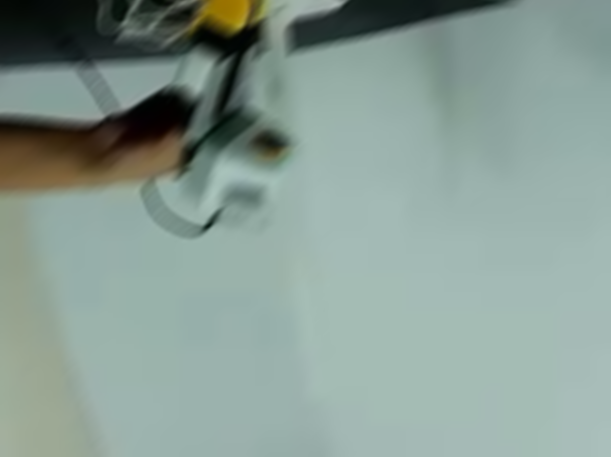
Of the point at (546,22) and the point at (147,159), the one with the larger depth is the point at (546,22).
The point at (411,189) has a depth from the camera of 31.1 inches.
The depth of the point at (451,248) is 29.7 inches.
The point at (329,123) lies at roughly 35.5 inches from the camera.
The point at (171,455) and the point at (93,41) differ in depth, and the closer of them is the point at (93,41).
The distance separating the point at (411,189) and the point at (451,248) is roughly 4.6 inches.
